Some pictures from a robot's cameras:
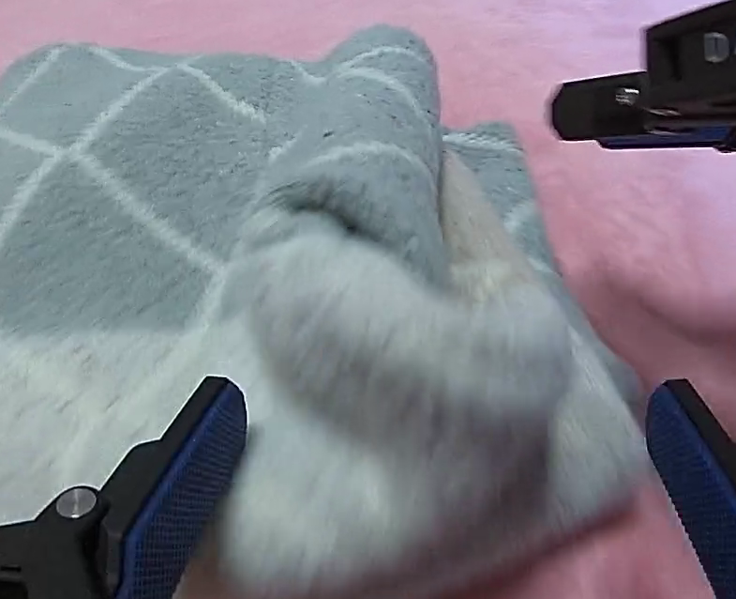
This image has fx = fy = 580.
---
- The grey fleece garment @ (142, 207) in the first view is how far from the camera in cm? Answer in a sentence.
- The range from the camera to the grey fleece garment @ (142, 207) in the first view is 18.3 cm.
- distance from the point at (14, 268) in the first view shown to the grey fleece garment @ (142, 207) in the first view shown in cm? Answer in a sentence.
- In the real scene, the point at (14, 268) in the first view shown and the grey fleece garment @ (142, 207) in the first view shown are separated by 5.0 cm, point to point.
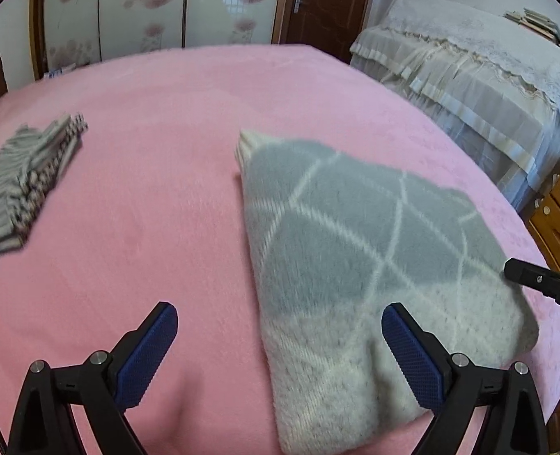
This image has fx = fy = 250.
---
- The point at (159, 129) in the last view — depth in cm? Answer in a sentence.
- The point at (159, 129) in the last view sits 35.9 cm from the camera.
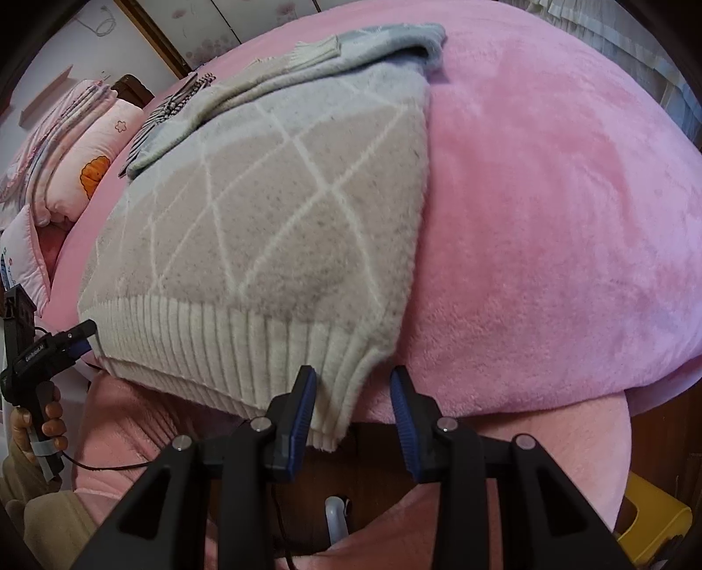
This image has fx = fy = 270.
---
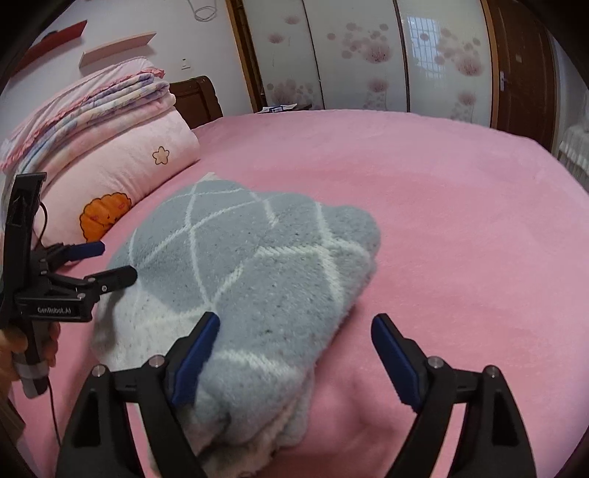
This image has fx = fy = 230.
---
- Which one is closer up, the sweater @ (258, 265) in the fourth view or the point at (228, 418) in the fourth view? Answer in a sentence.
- Of the two, the sweater @ (258, 265) in the fourth view and the point at (228, 418) in the fourth view, the one nearest the camera is the point at (228, 418) in the fourth view.
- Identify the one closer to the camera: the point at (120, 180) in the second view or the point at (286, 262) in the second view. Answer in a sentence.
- Of the point at (120, 180) in the second view and the point at (286, 262) in the second view, the shallower in depth is the point at (286, 262) in the second view.
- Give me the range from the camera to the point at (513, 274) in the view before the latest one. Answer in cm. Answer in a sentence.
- Measured from the camera, the point at (513, 274) in the view before the latest one is 10.1 cm away.
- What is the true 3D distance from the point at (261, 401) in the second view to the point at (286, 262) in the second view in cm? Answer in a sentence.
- Between the point at (261, 401) in the second view and the point at (286, 262) in the second view, the distance is 9.7 cm.
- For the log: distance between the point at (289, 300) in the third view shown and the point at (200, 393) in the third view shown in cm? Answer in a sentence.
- The distance from the point at (289, 300) in the third view shown to the point at (200, 393) in the third view shown is 11.8 cm.
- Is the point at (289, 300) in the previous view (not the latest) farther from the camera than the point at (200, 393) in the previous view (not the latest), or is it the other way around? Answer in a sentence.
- Between the point at (289, 300) in the previous view (not the latest) and the point at (200, 393) in the previous view (not the latest), the one lying at greater depth is the point at (200, 393) in the previous view (not the latest).
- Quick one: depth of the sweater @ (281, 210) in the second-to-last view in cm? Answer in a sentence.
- Measured from the camera, the sweater @ (281, 210) in the second-to-last view is 13.1 cm away.
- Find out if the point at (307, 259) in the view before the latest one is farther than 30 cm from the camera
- No.
